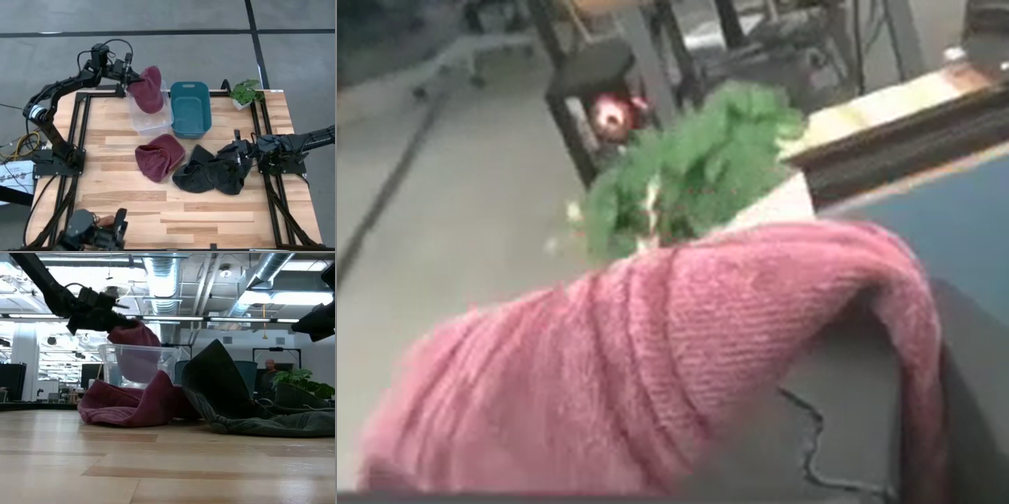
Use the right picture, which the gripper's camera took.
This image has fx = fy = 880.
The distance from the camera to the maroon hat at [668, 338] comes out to 0.10 m.
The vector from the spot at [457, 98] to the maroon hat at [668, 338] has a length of 5.01 m.
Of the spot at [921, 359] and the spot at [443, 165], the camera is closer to the spot at [921, 359].
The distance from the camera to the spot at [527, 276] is 2.80 m.
